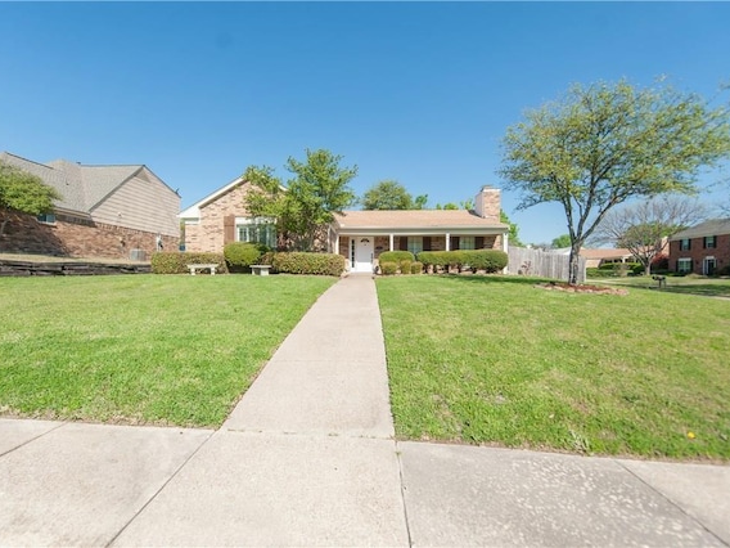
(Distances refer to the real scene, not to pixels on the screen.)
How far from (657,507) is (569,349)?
277 centimetres

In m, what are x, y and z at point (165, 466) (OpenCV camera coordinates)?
(-1.53, 1.47, 2.39)

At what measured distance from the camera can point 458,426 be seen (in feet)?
9.93

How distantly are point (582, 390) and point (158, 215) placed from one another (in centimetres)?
2914

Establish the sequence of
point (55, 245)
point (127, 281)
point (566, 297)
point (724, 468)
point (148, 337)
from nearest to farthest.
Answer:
point (724, 468) < point (148, 337) < point (566, 297) < point (127, 281) < point (55, 245)

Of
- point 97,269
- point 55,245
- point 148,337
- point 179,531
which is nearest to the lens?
point 179,531

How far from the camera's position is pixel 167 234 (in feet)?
85.5

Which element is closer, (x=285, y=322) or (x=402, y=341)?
(x=402, y=341)

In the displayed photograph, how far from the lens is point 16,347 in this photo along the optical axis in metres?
4.41

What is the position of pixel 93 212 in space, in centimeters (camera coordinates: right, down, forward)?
(-1690, -377, 1933)

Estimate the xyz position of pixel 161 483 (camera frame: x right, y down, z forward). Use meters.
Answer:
(-1.44, 1.48, 2.21)

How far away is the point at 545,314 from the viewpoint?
646 cm

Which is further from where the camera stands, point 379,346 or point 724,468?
point 379,346

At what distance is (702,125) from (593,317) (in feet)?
24.0

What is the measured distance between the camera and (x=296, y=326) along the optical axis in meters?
6.06

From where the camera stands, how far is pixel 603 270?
43643 millimetres

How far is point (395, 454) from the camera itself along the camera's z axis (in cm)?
261

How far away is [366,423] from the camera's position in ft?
9.99

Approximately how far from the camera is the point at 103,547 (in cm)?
169

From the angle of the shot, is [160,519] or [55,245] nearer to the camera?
[160,519]

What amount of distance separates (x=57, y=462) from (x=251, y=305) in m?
4.87

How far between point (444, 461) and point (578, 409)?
1.70 m

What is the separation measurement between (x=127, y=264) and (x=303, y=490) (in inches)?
677
